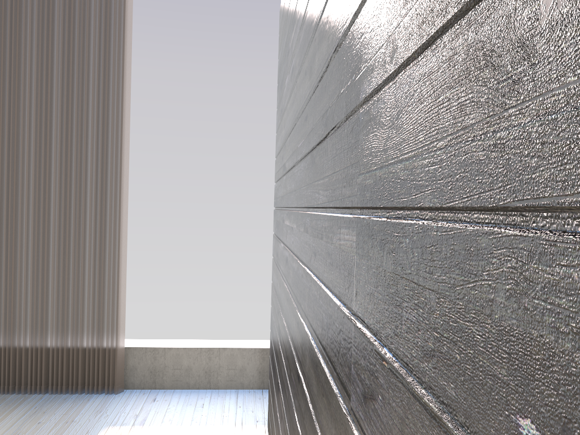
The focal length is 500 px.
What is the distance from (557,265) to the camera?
21 cm

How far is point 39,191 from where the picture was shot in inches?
116

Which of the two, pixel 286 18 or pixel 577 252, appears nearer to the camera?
pixel 577 252

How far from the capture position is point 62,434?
246cm

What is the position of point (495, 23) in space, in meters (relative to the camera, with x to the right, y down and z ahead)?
(0.11, -0.11, 0.27)

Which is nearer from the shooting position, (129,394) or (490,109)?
(490,109)

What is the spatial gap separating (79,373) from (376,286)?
2.93m

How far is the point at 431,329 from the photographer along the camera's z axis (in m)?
0.35

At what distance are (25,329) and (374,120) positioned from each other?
301 cm

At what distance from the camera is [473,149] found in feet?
0.97

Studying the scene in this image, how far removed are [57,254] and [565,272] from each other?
3115 mm

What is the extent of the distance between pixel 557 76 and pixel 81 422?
2884mm

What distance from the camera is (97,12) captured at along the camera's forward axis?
2.95 metres

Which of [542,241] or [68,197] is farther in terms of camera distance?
[68,197]

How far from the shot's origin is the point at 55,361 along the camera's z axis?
116 inches

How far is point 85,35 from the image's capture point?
295 centimetres

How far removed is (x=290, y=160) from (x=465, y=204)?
1338 mm

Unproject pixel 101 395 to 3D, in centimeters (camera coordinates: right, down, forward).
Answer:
(-112, 105, 297)

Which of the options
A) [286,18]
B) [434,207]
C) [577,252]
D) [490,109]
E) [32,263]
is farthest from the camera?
[32,263]

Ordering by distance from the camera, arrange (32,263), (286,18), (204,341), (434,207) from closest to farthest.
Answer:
(434,207)
(286,18)
(32,263)
(204,341)

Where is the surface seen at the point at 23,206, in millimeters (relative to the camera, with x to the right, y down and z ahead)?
(-1558, -65, 2936)

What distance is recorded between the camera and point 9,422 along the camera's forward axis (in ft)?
8.45

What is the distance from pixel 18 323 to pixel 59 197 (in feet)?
2.53
